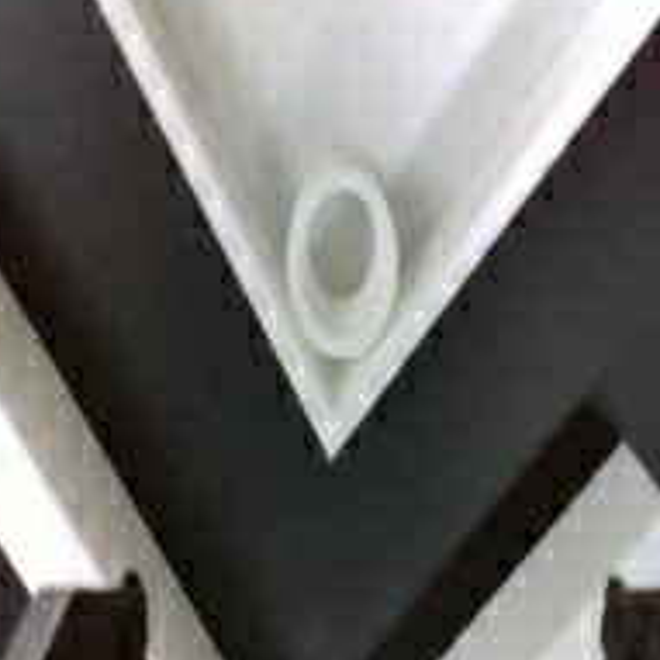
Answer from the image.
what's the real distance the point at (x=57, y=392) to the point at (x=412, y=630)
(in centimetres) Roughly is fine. Roughly 14 cm in a straight line.
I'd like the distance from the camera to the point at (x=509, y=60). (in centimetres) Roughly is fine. Roughly 18 cm from the viewpoint.
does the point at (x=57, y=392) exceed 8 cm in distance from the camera yes
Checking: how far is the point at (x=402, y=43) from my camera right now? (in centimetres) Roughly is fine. About 18 cm from the camera.
